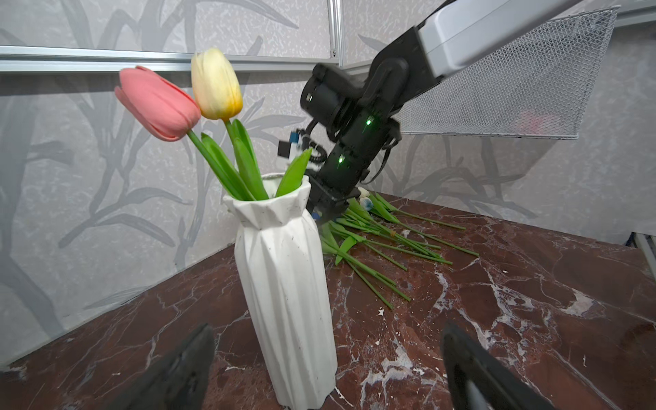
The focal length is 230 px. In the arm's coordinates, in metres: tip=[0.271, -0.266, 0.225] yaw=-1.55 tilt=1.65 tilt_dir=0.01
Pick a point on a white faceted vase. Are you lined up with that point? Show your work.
White faceted vase: pixel (284, 284)
Spot straight below the gripper: below the image
Gap right in the image: about -0.037 m
Gap up in the image: about 0.086 m
Image right, in the arm's axes = (cos(yaw), sin(yaw)) = (cos(-1.55), sin(-1.55)) = (0.021, -1.000)
Image up, in the arm's axes = (-sin(yaw), cos(yaw)) = (1.000, 0.021)
Move = gap right * image right + gap up * image up = -0.037 * (0.021, -1.000) + 0.086 * (1.000, 0.021) = (0.085, 0.039) m
Goal = tip + move = (0.271, -0.266) + (0.085, 0.039) = (0.356, -0.227) m
Distance to move = sqrt(0.085^2 + 0.039^2) = 0.094 m
Lined up (within 0.02 m)? 0.094 >= 0.02, so no
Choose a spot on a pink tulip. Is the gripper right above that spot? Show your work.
Pink tulip: pixel (156, 103)
Spot straight below the gripper: below the image
Gap right in the image: about -0.092 m
Gap up in the image: about 0.084 m
Image right, in the arm's axes = (cos(yaw), sin(yaw)) = (cos(-1.55), sin(-1.55)) = (0.021, -1.000)
Image up, in the arm's axes = (-sin(yaw), cos(yaw)) = (1.000, 0.021)
Move = gap right * image right + gap up * image up = -0.092 * (0.021, -1.000) + 0.084 * (1.000, 0.021) = (0.082, 0.094) m
Goal = tip + move = (0.271, -0.266) + (0.082, 0.094) = (0.353, -0.172) m
Distance to move = sqrt(0.082^2 + 0.094^2) = 0.125 m
Lined up (within 0.02 m)? 0.125 >= 0.02, so no
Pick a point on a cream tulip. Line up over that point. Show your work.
Cream tulip: pixel (216, 84)
Spot straight below the gripper: below the image
Gap right in the image: about -0.063 m
Gap up in the image: about 0.107 m
Image right, in the arm's axes = (cos(yaw), sin(yaw)) = (cos(-1.55), sin(-1.55)) = (0.021, -1.000)
Image up, in the arm's axes = (-sin(yaw), cos(yaw)) = (1.000, 0.021)
Move = gap right * image right + gap up * image up = -0.063 * (0.021, -1.000) + 0.107 * (1.000, 0.021) = (0.106, 0.065) m
Goal = tip + move = (0.271, -0.266) + (0.106, 0.065) = (0.377, -0.201) m
Distance to move = sqrt(0.106^2 + 0.065^2) = 0.124 m
Lined up before moving (within 0.02 m)? 0.124 >= 0.02, so no
